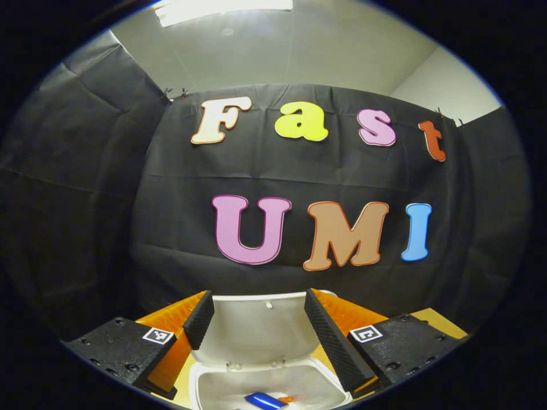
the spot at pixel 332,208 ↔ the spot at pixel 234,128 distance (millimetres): 546
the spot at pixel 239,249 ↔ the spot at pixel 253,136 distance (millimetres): 508
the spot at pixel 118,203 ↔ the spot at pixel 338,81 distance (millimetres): 2298
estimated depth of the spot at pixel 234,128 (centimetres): 70
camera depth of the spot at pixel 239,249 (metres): 0.64
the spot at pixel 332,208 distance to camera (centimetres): 61
